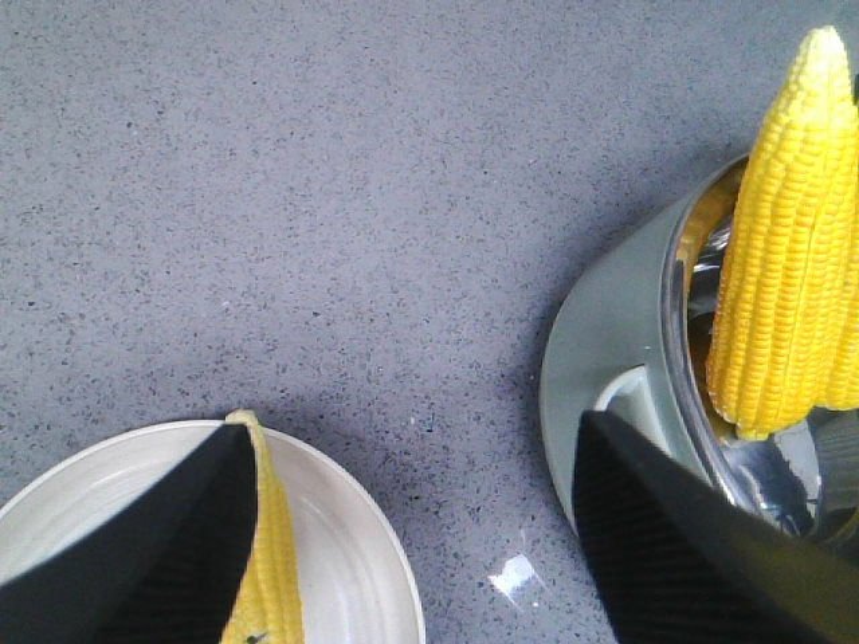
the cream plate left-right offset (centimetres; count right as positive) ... -2
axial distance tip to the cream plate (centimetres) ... 14
